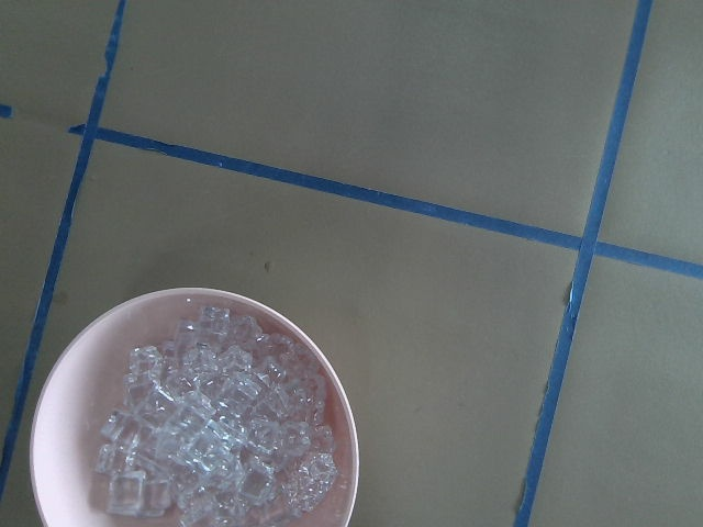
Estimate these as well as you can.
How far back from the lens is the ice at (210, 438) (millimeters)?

354 mm, roughly.

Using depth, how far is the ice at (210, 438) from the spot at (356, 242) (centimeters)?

The distance is about 17.7 cm.

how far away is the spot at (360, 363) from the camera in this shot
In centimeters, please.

Looks like 39.1 cm.

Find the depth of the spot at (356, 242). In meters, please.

0.395 m, roughly.

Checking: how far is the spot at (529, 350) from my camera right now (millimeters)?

It's about 381 mm away.

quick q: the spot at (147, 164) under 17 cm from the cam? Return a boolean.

False

